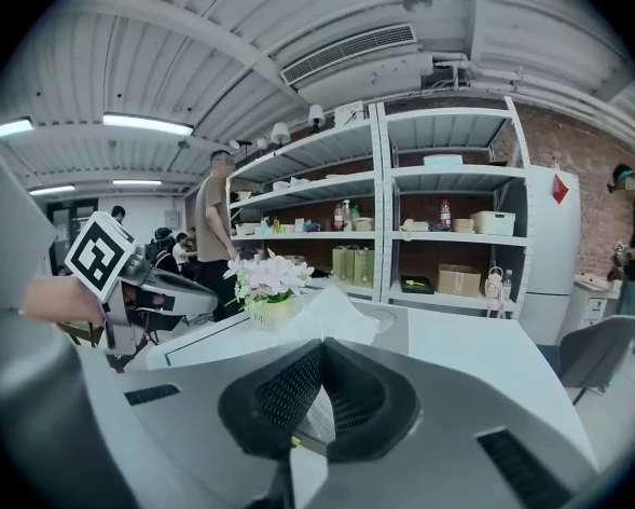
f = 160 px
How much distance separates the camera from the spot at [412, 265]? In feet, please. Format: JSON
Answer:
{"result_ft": 4.9}
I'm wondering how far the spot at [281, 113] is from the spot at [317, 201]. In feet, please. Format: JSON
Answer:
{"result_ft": 5.2}
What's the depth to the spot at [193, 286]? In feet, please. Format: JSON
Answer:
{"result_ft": 0.7}
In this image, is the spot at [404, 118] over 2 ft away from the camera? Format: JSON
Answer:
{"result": true}
